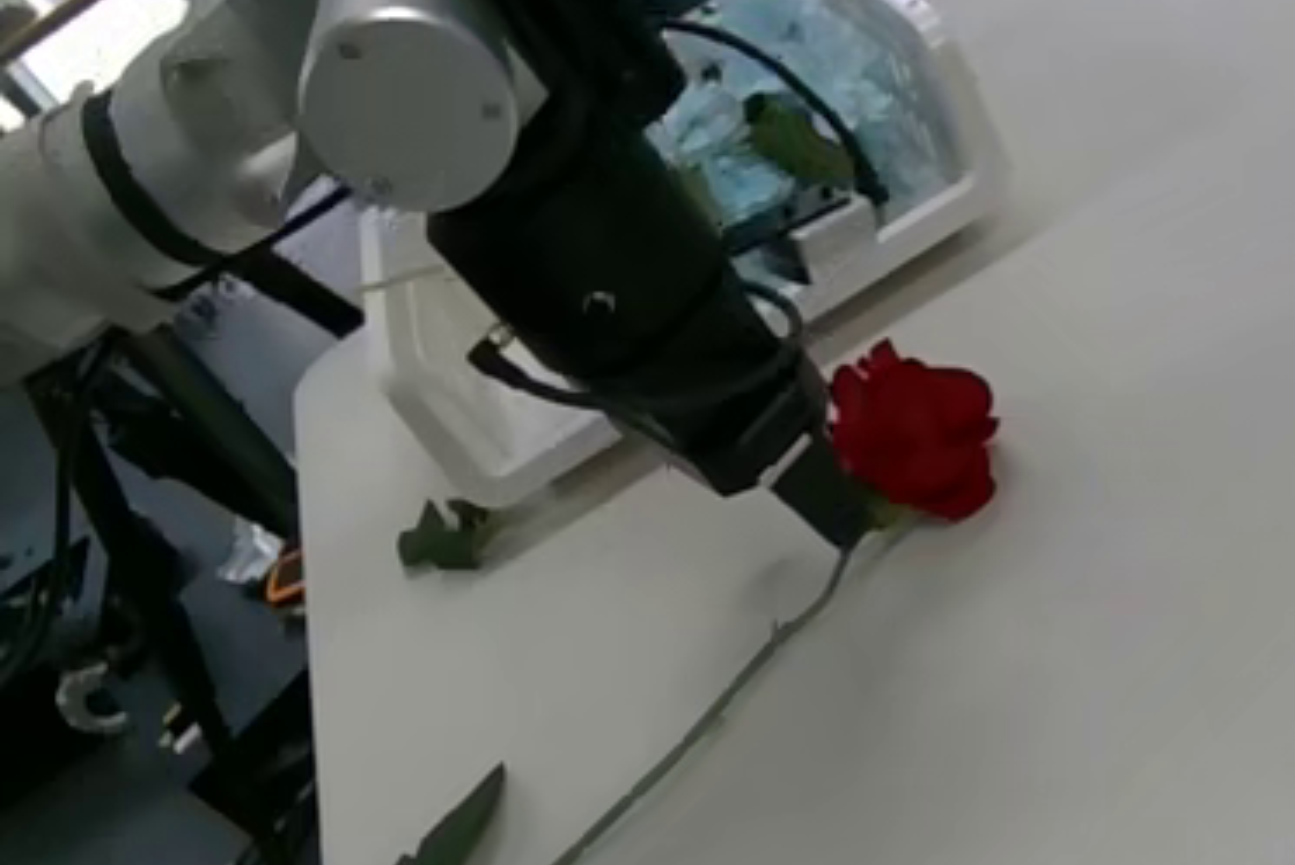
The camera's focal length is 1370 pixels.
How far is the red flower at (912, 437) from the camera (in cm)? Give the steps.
True size ~ 6.4 cm
Endpoints: (890, 499), (937, 368)
Size in the image = sqrt((937 - 890)**2 + (499 - 368)**2) = 139 px
Distance = focal length * true size / size in the image = 1370 * 6.4 / 139 = 63.1 cm
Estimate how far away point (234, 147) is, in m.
0.50
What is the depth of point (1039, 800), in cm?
52.0
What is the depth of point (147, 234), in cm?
51.5
